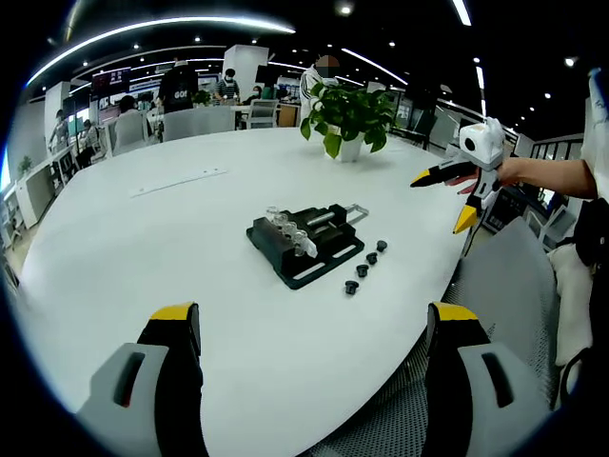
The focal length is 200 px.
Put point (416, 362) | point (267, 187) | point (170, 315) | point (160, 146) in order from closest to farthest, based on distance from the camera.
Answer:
point (170, 315) → point (416, 362) → point (267, 187) → point (160, 146)

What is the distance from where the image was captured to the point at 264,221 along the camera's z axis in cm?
28.3

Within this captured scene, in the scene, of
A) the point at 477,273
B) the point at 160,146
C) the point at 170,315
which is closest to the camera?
the point at 170,315

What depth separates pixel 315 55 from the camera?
479.5cm

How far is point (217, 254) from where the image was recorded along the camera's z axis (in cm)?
27.2

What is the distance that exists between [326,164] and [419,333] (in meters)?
0.59

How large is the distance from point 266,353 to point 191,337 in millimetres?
130

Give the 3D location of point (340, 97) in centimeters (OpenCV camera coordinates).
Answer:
(10.3, -41.8, 60.2)

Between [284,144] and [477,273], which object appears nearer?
[477,273]

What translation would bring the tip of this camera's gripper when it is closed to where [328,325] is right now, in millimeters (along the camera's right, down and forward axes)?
(17, 64, 90)

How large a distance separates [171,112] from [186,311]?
1.31 meters

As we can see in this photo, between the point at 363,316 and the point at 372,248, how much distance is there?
13.7 centimetres

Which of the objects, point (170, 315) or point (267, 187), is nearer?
point (170, 315)

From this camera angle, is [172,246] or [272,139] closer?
[172,246]

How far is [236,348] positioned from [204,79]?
6277 millimetres

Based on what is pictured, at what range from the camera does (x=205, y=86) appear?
159.05 inches

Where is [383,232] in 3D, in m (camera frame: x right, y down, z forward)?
(0.143, 0.029, 0.373)

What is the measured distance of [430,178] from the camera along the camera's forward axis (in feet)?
1.06

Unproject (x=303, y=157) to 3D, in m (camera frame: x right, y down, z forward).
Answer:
(-0.028, -0.222, 0.712)

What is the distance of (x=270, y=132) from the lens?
3.541 feet

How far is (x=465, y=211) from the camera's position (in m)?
0.23

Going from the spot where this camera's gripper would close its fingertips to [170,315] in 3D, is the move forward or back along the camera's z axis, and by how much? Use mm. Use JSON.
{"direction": "back", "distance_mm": 43}

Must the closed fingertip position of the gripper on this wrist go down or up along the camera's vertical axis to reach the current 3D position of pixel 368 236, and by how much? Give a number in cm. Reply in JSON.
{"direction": "up", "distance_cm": 2.5}

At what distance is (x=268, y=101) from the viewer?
2.88 metres

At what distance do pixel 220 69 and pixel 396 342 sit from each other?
22.099 ft

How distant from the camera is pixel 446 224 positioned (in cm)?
44.2

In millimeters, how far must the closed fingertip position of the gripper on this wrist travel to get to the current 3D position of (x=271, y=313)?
118
